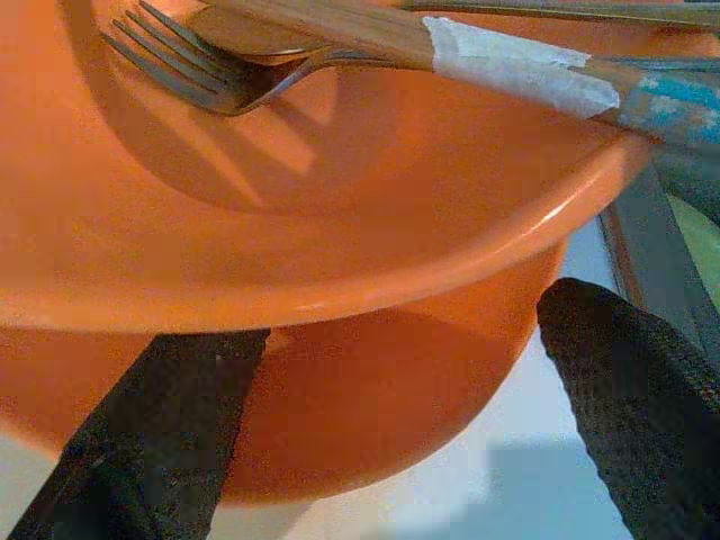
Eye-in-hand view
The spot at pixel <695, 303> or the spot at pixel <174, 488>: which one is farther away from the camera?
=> The spot at pixel <695, 303>.
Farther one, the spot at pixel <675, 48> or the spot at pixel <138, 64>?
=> The spot at pixel <138, 64>.
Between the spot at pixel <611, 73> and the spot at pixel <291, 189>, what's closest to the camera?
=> The spot at pixel <611, 73>.
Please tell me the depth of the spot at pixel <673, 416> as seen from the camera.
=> 2.4 inches.
